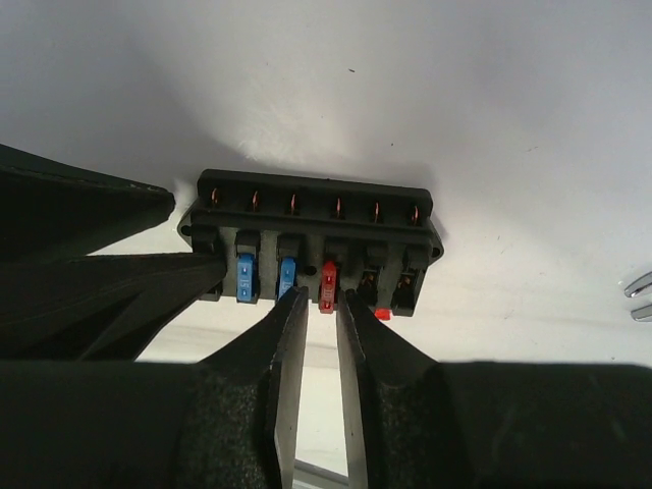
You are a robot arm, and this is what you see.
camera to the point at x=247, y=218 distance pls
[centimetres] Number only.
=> 15.0
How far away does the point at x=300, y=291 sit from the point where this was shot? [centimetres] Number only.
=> 13.4
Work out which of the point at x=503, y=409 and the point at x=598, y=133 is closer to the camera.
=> point at x=503, y=409
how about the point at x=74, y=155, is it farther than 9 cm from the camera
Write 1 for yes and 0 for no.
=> 1
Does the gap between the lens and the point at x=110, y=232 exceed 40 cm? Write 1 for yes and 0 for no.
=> 0
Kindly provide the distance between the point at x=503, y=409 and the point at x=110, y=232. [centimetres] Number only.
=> 15.4
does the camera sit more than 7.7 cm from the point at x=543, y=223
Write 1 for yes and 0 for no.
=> 1
